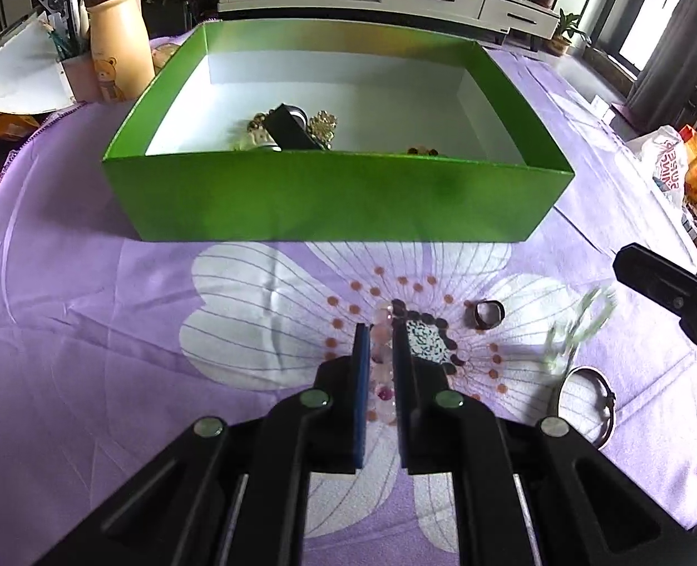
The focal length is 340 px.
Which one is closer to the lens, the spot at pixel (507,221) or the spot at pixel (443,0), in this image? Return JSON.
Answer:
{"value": "spot at pixel (507,221)"}
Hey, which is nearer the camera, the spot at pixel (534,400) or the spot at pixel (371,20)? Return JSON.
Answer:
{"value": "spot at pixel (534,400)"}
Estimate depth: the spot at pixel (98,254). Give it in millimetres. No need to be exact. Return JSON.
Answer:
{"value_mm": 188}
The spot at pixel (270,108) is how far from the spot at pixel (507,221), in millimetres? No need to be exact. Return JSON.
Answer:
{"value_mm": 226}
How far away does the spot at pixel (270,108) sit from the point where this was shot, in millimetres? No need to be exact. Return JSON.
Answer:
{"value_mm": 277}
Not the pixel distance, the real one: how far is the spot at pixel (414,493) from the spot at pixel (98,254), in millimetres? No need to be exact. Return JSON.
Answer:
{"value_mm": 240}
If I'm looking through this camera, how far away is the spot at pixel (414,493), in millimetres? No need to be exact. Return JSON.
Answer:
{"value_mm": 147}
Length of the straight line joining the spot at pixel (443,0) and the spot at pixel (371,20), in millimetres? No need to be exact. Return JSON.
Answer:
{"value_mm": 418}
